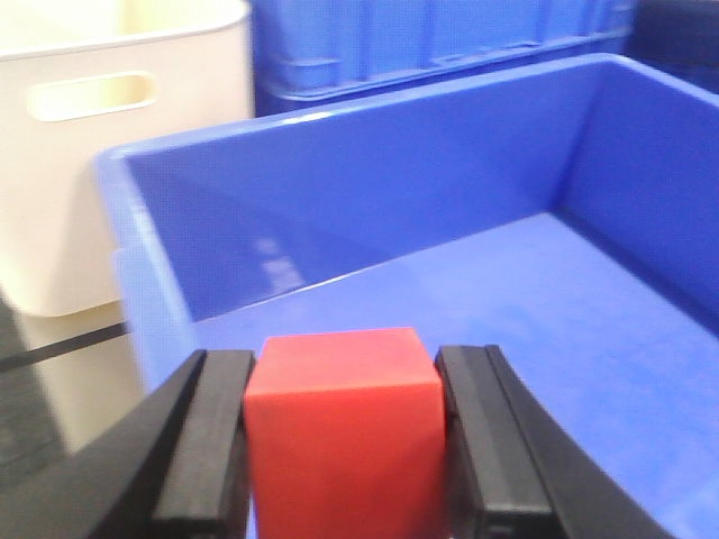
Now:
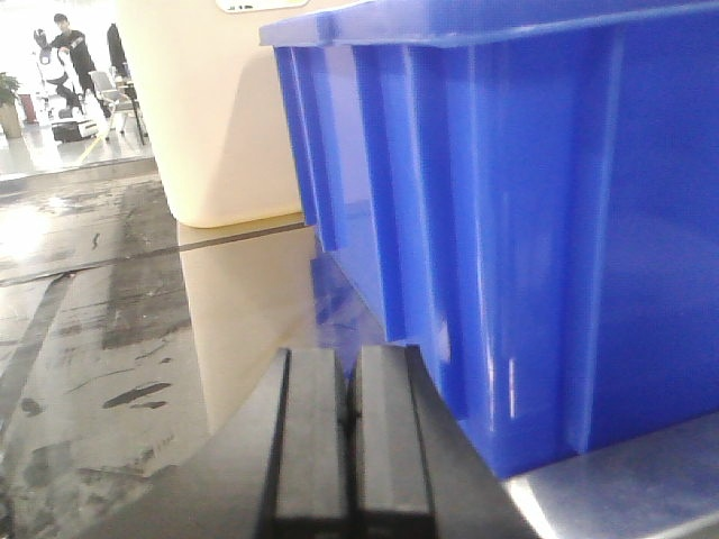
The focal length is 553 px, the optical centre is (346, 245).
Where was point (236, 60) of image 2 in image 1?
[63, 168]
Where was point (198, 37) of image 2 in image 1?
[10, 149]
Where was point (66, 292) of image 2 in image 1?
out of view
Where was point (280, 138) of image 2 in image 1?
hidden
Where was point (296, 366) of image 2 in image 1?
on the gripper
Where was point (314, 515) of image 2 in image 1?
on the gripper
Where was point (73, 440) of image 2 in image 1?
out of view
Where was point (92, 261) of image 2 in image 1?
out of view
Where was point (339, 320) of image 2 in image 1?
hidden
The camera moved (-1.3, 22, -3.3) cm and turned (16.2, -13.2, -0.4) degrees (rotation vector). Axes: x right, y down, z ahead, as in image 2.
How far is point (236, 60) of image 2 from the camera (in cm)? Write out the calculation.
Same point in image 1: (63, 168)
Lens distortion: small
Without the rotation = (63, 168) rotated by (-16.2, 13.2, 0.4) degrees = (210, 325)
Parallax in y = 325 − 60 = 265 px
Pixels from centre = 325 − 245 = 80 px
Depth = (focal length × move down − pixels from centre × move ahead) ÷ parallax = (553 × 22 − 80 × (-3.3)) ÷ 265 = (12166 − (-264)) ÷ 265 = 12430 ÷ 265 = 46.9 cm
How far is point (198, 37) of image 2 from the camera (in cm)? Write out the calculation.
Same point in image 1: (10, 149)
Lens distortion: small
Without the rotation = (10, 149) rotated by (-16.2, 13.2, 0.4) degrees = (168, 307)
Parallax in y = 307 − 37 = 270 px
Pixels from centre = 307 − 245 = 62 px
Depth = (focal length × move down − pixels from centre × move ahead) ÷ parallax = (553 × 22 − 62 × (-3.3)) ÷ 270 = (12166 − (-204.6)) ÷ 270 = 12370.6 ÷ 270 = 45.8 cm
